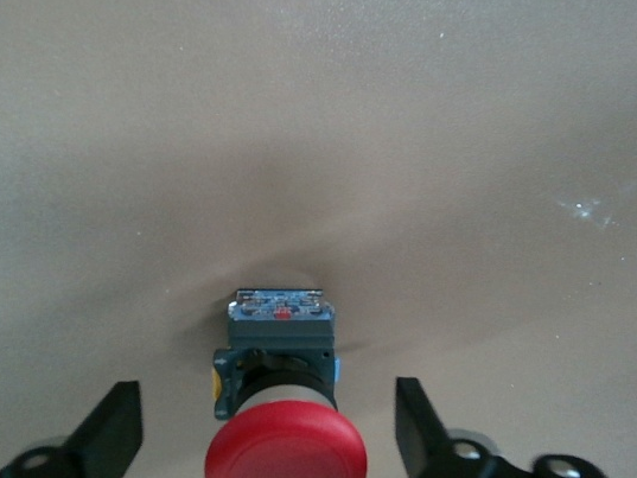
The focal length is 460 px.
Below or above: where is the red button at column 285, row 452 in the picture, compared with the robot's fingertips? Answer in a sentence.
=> The red button at column 285, row 452 appears below the robot's fingertips in the picture.
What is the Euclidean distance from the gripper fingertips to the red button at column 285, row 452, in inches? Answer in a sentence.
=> Distance from the claw tips to the red button at column 285, row 452 is estimated at 2.5 inches.
